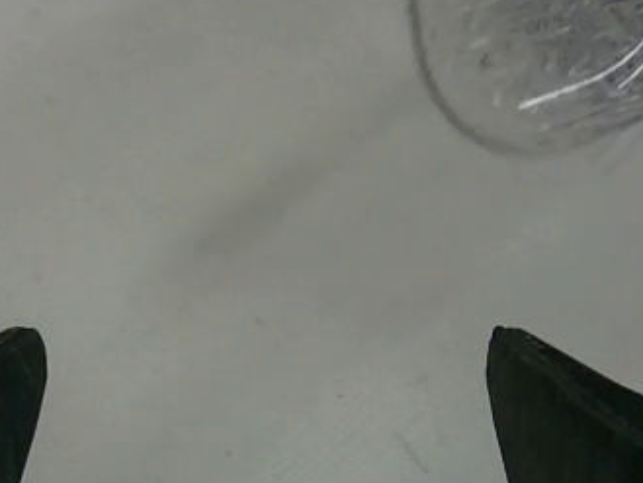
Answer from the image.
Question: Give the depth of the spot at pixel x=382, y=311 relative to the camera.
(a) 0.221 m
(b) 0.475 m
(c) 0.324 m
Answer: b

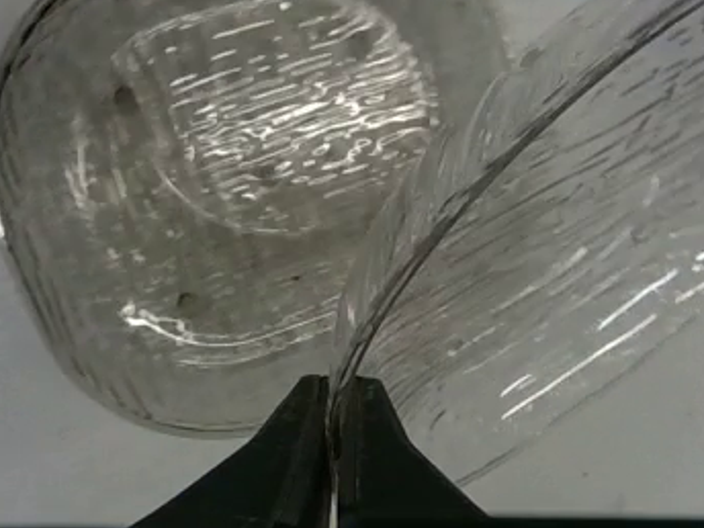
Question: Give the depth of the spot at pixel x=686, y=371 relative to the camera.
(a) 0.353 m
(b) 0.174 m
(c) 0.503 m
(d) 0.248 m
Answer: a

